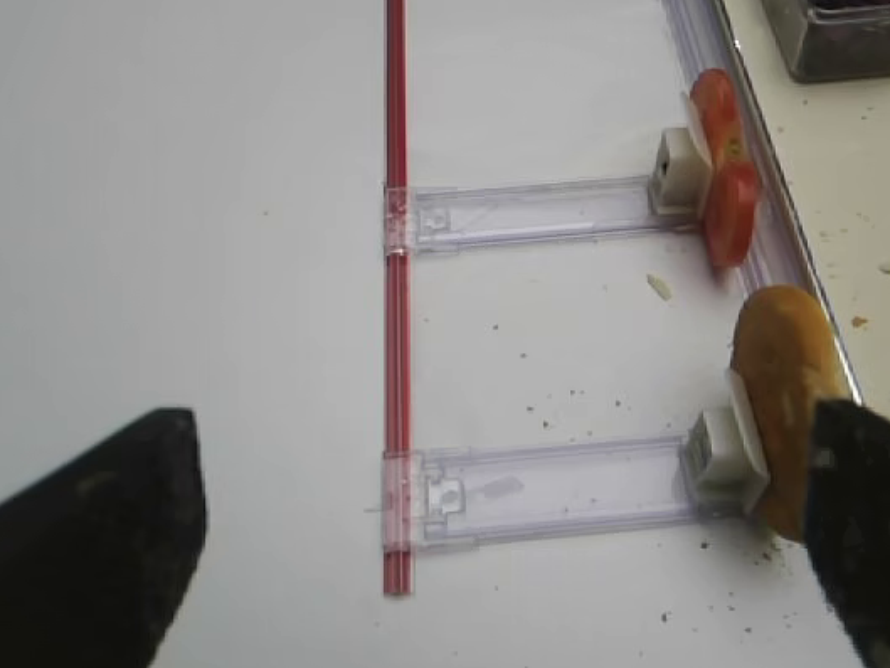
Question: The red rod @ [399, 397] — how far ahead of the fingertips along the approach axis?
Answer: It's 0.211 m.

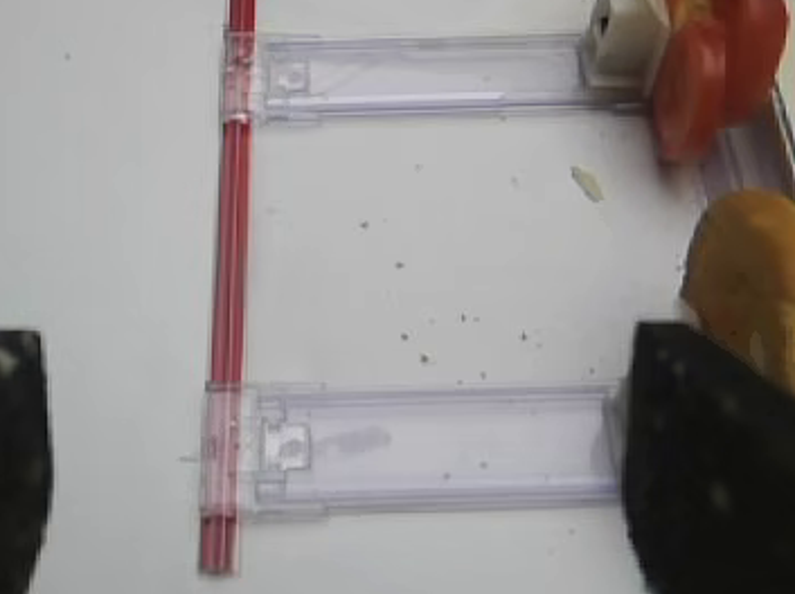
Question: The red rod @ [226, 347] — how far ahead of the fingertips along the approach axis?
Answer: It's 0.202 m.

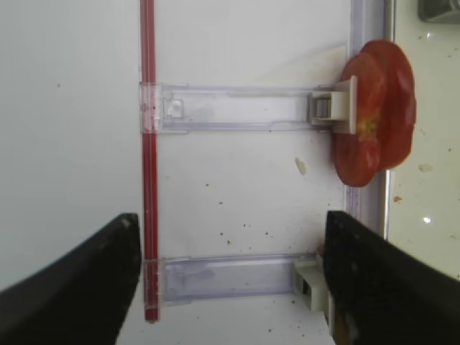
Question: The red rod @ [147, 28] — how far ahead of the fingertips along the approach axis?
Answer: It's 0.185 m.

